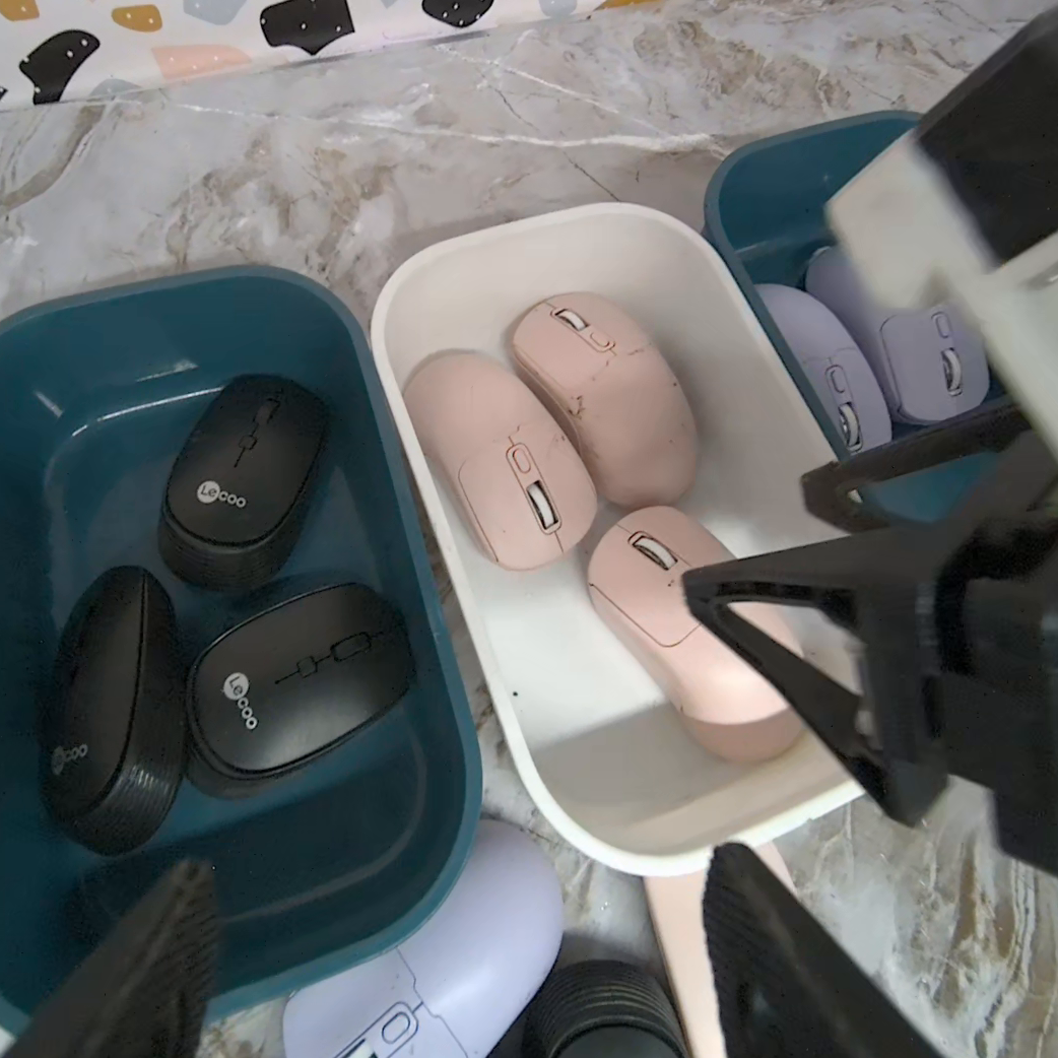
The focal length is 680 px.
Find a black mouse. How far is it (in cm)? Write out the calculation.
Pixel: (247, 466)
Edges: (212, 589), (269, 376)
Apparent size = √((269 − 212)² + (589 − 376)²) = 220 px
Physical size ≈ 9.4 cm
Depth = focal length × physical size ÷ apparent size = 680 × 9.4 ÷ 220 = 29.1 cm
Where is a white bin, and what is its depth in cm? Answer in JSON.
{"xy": [633, 792], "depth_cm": 27.9}
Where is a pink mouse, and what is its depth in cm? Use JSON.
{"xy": [740, 720], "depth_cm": 27.0}
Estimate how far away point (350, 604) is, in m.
0.278
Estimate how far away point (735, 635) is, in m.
0.204
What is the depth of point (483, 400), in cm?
30.1
